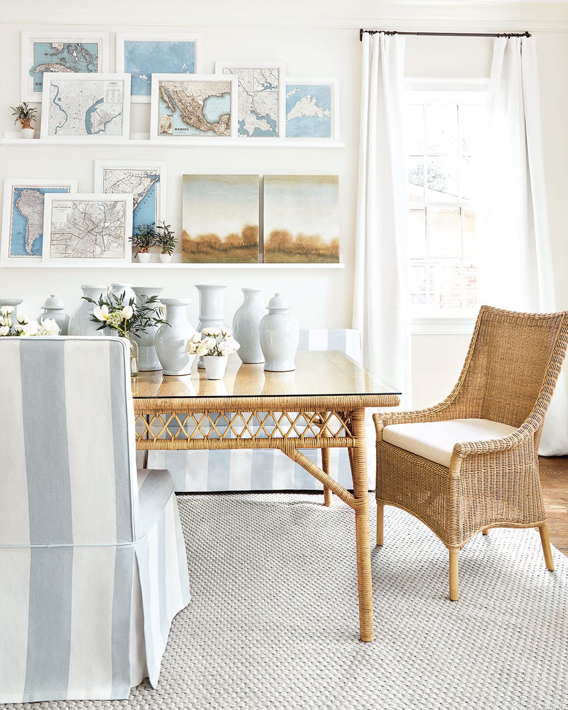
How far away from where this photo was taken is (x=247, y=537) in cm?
239

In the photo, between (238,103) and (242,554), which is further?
(238,103)

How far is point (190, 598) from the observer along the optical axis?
1917mm

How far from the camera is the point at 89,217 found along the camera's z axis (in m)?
3.49

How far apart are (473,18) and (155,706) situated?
3988 millimetres

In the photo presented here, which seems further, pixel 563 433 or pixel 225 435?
pixel 563 433

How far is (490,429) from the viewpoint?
217cm

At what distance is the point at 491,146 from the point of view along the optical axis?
3.56 meters

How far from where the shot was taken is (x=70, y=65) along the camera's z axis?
349cm

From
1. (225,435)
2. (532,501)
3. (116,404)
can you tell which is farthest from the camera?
(532,501)

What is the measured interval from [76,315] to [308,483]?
4.83 feet

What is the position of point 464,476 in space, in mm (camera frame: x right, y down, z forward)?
(607, 409, 1896)

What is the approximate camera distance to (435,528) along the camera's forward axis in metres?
1.96

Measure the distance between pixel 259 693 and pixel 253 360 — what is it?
1147mm

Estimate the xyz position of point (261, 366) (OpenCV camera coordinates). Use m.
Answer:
(-0.09, 0.04, 2.16)

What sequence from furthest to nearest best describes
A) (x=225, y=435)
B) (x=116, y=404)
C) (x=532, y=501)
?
(x=532, y=501), (x=225, y=435), (x=116, y=404)

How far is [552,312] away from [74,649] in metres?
3.26

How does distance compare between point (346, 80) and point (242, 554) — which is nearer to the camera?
point (242, 554)

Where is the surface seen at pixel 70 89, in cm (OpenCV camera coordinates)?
(-132, -164, 348)

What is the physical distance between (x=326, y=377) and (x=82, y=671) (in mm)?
1100

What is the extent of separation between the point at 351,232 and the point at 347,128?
25.6 inches

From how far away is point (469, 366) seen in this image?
2.47m

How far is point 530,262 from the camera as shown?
3564mm
